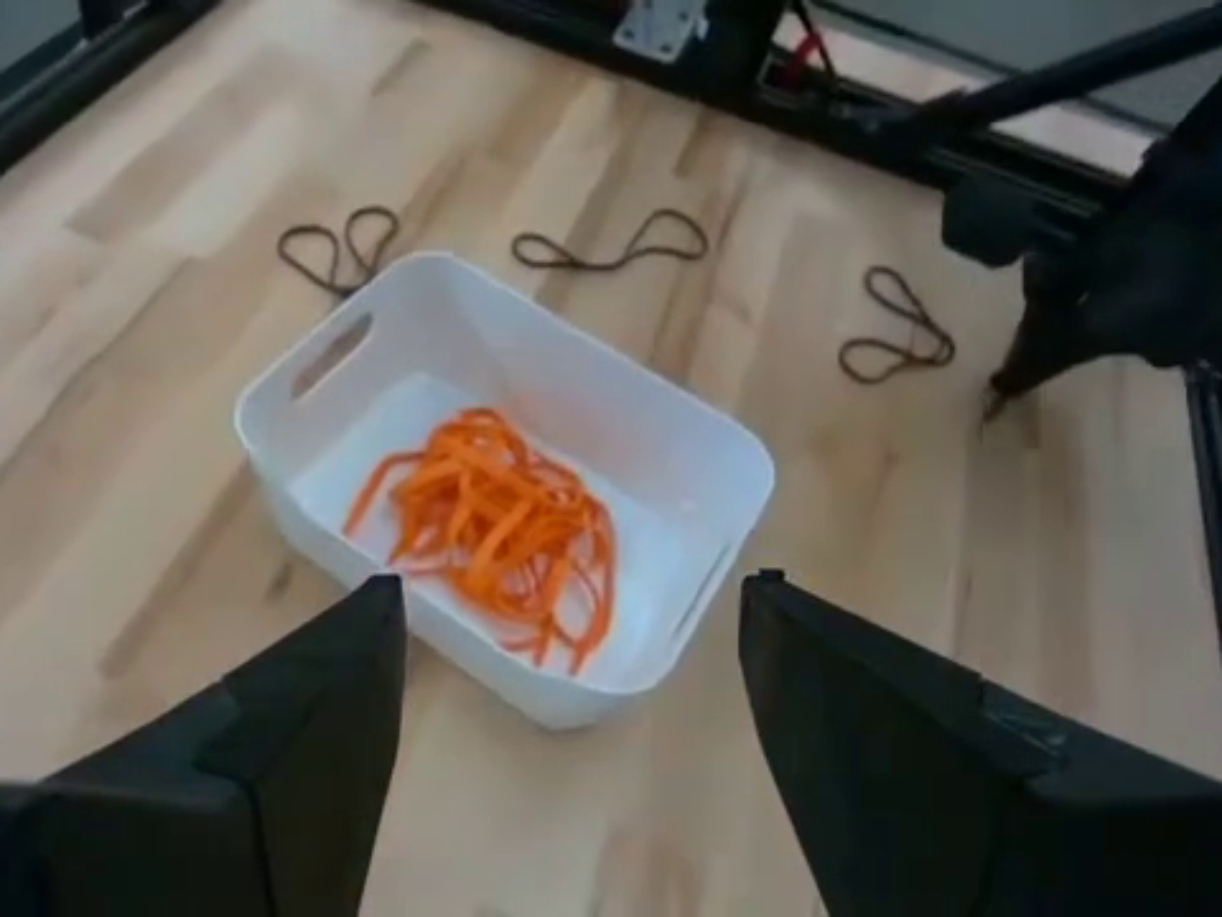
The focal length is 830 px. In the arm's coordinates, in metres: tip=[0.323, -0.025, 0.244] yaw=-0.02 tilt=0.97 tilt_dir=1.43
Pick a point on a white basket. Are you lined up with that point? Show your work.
White basket: at (439, 345)
Where the gripper would land if it went straight down: (417, 891)
Gap right in the picture ≈ -0.007 m, after correcting for the viewing angle (in raw pixels, the point is right of the landing spot)
Gap up in the picture ≈ 0.244 m
Picture right, in the arm's axes = (cos(yaw), sin(yaw)) = (cos(-0.02), sin(-0.02)) = (1.000, -0.020)
Picture up, in the arm's axes = (-sin(yaw), cos(yaw)) = (0.020, 1.000)
Move = gap right * picture right + gap up * picture up = -0.007 * (1.000, -0.020) + 0.244 * (0.020, 1.000) = (-0.002, 0.244) m
Target = tip + move = (0.323, -0.025) + (-0.002, 0.244) = (0.321, 0.219) m
Length of the move = sqrt((-0.002)^2 + 0.244^2) = 0.244 m
Lined up (within 0.02 m)? 0.244 >= 0.02, so no
